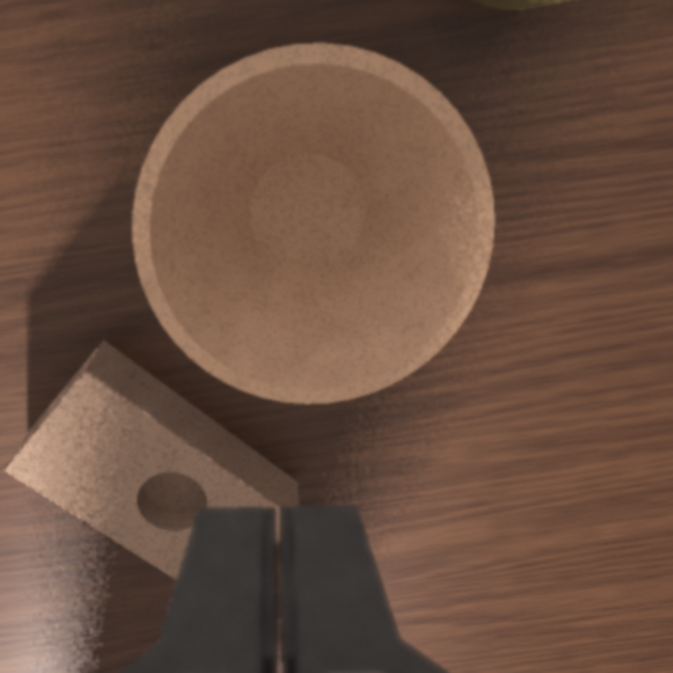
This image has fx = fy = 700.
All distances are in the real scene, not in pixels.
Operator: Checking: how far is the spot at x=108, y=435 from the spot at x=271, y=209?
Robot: Around 0.093 m
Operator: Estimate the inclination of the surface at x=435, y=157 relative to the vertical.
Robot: Around 30°
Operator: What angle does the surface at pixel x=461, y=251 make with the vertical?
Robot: Around 24°
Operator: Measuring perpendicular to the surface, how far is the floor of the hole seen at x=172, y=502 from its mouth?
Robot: Around 0.012 m
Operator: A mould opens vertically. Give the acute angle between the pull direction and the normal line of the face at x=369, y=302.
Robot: Around 54°
